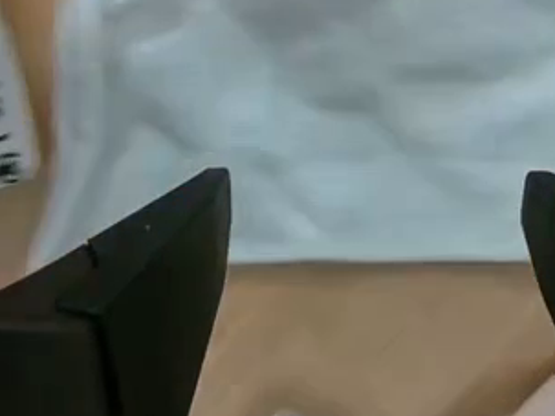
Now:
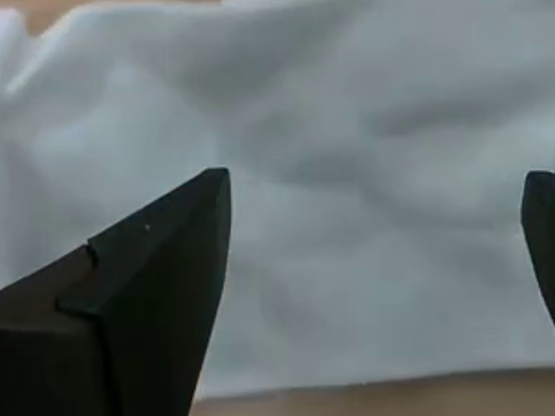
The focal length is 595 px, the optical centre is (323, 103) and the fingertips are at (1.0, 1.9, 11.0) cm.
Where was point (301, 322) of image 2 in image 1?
[319, 212]
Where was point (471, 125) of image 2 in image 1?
[461, 83]
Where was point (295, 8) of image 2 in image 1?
out of view
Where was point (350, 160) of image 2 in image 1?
[368, 97]
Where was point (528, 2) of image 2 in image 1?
[516, 0]
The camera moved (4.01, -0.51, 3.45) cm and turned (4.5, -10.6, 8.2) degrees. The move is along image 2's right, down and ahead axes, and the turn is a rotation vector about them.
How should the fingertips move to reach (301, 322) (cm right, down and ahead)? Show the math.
Match in image 1: (319, 212)
Lens distortion: small
With the camera's turn undone = (319, 212) rotated by (-4.5, 10.6, -8.2) degrees = (451, 255)
Disparity in x = 451 - 301 = 150 px
Pixels from centre = 451 - 323 = 128 px
Depth = (focal length · move right - pixels from centre · move ahead) / disparity = (595 · 4.01 - 128 · 3.45) / 150 = (2385.95 - 441.6) / 150 = 1944.35 / 150 = 13.0 cm
Right of the camera = (x - centre x) · depth / focal length = (301 - 323) · 13.0 / 595 = -0.5 cm
Down from the camera = (y - centre y) · depth / focal length = (322 - 103) · 13.0 / 595 = 4.8 cm
Offset = (right, down, depth) - fingertips = (-0.5, 4.8, 13.0) - (1.0, 1.9, 11.0) = (-1.5, 2.9, 2.0) cm
Is that point where the fingertips would close? no
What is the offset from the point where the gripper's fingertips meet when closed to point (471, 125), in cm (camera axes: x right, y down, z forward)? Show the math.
Match in image 1: (461, 83)
Lens distortion: small
With the camera's turn undone = (461, 83) rotated by (-4.5, 10.6, -8.2) degrees = (582, 101)
Disparity in x = 582 - 471 = 111 px
Pixels from centre = 582 - 323 = 259 px
Depth = (focal length · move right - pixels from centre · move ahead) / disparity = (595 · 4.01 - 259 · 3.45) / 111 = (2385.95 - 893.55) / 111 = 1492.4 / 111 = 13.4 cm
Right of the camera = (x - centre x) · depth / focal length = (471 - 323) · 13.4 / 595 = 3.3 cm
Down from the camera = (y - centre y) · depth / focal length = (125 - 103) · 13.4 / 595 = 0.5 cm
Offset = (right, down, depth) - fingertips = (3.3, 0.5, 13.4) - (1.0, 1.9, 11.0) = (2.3, -1.4, 2.4) cm
Is that point where the fingertips would close? no
